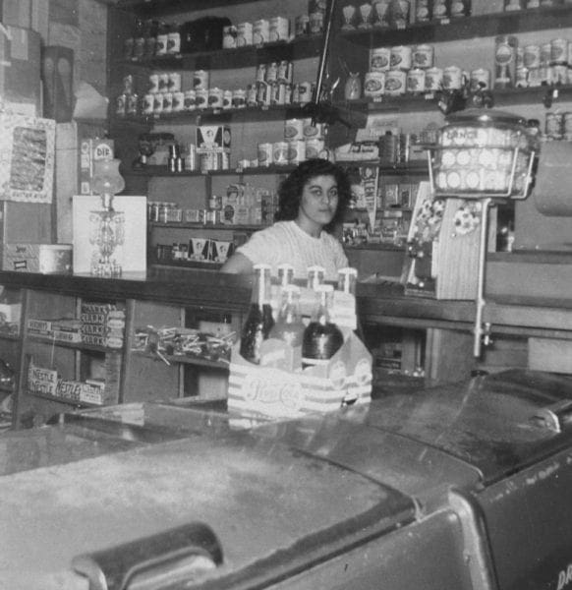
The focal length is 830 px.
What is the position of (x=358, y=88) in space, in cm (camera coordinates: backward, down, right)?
(-525, -130, 46)

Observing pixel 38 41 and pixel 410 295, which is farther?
pixel 38 41

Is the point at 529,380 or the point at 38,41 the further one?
the point at 38,41

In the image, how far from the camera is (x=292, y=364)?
134cm

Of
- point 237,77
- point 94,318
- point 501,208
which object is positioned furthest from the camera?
point 237,77

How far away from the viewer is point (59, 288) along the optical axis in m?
3.37

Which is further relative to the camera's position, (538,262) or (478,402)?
(538,262)

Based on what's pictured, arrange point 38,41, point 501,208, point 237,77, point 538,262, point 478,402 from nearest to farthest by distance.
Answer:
1. point 478,402
2. point 538,262
3. point 501,208
4. point 38,41
5. point 237,77

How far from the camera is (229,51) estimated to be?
5.84 metres

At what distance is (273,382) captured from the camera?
134cm

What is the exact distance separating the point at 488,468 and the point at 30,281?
9.56ft

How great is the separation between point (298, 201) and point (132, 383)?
5.24 ft

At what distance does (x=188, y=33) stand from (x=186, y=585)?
588 cm

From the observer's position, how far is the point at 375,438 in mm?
982

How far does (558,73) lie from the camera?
181 inches

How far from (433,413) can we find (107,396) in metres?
2.36

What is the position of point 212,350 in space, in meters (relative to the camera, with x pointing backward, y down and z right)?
(-3.02, 0.20, -0.27)

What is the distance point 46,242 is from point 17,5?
170cm

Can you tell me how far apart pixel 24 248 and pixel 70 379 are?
0.69 metres

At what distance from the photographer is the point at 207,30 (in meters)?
5.97

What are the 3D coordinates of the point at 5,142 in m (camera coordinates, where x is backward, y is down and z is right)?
(-5.09, -0.94, -1.72)

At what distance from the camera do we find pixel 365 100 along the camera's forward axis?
17.0 feet

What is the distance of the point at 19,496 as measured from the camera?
0.72 metres
